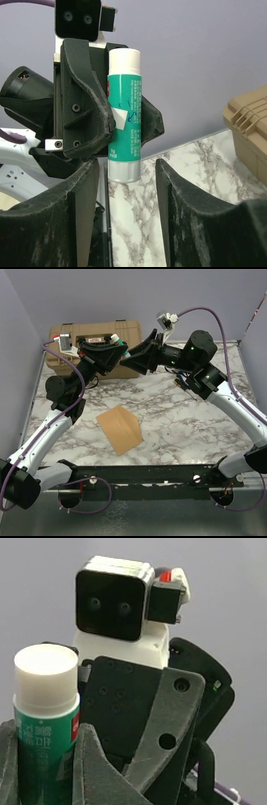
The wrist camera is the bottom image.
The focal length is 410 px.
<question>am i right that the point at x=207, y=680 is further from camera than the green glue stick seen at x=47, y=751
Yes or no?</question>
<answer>yes</answer>
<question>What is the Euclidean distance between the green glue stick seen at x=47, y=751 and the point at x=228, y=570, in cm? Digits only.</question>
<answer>74.7</answer>
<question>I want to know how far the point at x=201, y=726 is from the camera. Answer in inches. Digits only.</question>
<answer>12.8</answer>
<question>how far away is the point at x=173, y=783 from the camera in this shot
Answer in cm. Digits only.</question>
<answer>20.5</answer>
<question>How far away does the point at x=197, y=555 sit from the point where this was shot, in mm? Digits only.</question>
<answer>804</answer>
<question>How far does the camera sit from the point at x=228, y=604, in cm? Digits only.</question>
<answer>80.5</answer>
